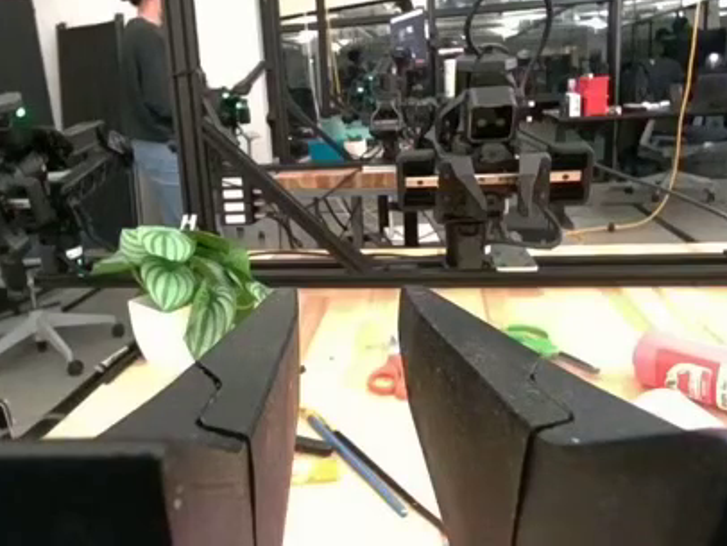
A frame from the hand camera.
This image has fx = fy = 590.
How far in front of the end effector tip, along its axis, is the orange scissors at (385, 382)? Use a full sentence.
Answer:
Measured along the approach axis, the fingertips are short of the orange scissors at (385, 382) by 34.8cm.
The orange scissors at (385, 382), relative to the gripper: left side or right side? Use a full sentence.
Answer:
Aligning the TCP with the orange scissors at (385, 382) requires a shift to the right.
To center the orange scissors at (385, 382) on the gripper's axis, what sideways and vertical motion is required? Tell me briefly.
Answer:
The gripper should go 6.1cm right and 26.3cm down.
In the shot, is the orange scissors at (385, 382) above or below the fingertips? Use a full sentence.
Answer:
In the shot, the orange scissors at (385, 382) is below the fingertips.
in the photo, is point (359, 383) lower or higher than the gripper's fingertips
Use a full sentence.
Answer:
In the photo, point (359, 383) appears lower than the gripper's fingertips.
